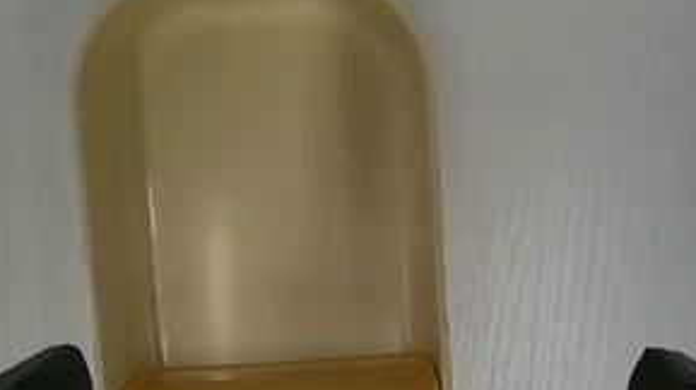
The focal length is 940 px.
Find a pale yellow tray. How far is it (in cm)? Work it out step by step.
Location: (256, 123)
Endpoints: (94, 296), (440, 267)
Size in the image = √((440 - 94)² + (296 - 267)²) = 347 px
Real size ≈ 10.9 cm
Distance = focal length × real size / size in the image = 940 × 10.9 / 347 = 29.5 cm
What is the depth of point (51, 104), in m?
0.301
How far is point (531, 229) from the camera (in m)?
0.308
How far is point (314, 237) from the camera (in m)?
0.306
